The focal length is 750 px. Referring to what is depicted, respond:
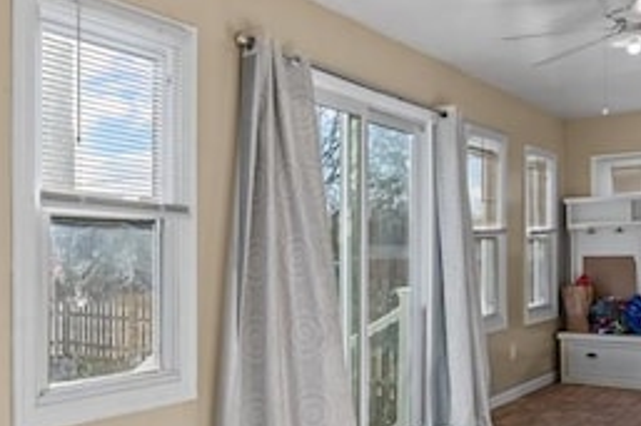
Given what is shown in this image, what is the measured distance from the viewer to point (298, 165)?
3.40 m

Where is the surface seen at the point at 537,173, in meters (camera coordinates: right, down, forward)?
(1.85, -0.34, 7.18)

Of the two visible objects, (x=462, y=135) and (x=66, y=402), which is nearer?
(x=66, y=402)

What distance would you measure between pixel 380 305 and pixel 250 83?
6.18ft

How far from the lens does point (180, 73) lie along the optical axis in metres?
3.04

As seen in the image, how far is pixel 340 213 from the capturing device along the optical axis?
4259mm

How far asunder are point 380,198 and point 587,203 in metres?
3.42

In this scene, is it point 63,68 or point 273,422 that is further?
point 273,422

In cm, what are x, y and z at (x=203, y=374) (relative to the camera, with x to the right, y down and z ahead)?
(-50, 68, 309)

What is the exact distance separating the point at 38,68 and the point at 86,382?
3.69 ft

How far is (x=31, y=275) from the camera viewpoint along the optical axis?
235 centimetres

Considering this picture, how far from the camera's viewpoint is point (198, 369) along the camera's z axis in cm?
306

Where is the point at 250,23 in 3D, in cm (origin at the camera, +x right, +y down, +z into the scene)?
(-34, -86, 347)

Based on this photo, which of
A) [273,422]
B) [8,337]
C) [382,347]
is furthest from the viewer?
[382,347]

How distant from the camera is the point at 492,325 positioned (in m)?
6.01

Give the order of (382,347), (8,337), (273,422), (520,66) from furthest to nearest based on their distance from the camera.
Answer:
(520,66) > (382,347) > (273,422) > (8,337)

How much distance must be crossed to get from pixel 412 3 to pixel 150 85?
5.61 ft

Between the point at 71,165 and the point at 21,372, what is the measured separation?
0.75 m

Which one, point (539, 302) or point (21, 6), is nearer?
point (21, 6)

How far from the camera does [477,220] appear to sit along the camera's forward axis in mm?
5863

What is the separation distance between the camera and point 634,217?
735 cm

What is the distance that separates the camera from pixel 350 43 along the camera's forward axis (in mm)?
4306

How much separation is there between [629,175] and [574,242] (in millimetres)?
773
